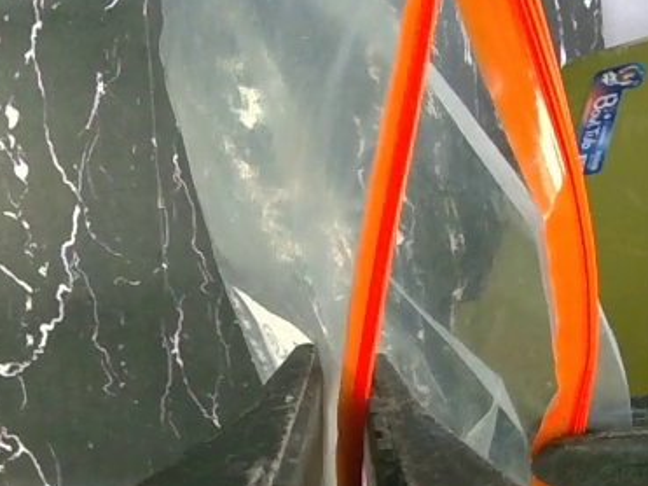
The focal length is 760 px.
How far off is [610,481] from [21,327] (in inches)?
9.23

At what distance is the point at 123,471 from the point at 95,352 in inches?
2.18

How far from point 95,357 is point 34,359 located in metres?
0.028

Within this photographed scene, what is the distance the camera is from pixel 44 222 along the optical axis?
0.320 m

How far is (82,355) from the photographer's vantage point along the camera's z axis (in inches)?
12.93

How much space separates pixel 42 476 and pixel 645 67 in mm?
507

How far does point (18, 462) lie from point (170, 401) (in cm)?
7.6

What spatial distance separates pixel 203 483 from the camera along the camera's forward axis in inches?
3.16

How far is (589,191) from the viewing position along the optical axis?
52.9 cm

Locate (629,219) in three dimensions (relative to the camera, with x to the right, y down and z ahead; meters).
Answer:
(0.200, -0.015, 0.486)

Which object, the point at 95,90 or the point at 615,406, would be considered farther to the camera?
the point at 95,90

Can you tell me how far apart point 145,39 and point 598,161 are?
33.7 centimetres

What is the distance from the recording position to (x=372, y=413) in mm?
106

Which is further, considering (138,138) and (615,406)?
(138,138)

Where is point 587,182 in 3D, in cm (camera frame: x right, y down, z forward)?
(18.9, -4.3, 53.6)

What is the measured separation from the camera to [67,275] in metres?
0.326

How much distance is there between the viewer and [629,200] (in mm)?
497

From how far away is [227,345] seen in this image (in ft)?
1.274

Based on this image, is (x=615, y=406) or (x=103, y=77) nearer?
(x=615, y=406)

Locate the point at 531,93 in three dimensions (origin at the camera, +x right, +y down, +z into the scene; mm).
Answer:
(36, -26, 132)

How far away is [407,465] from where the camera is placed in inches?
3.31
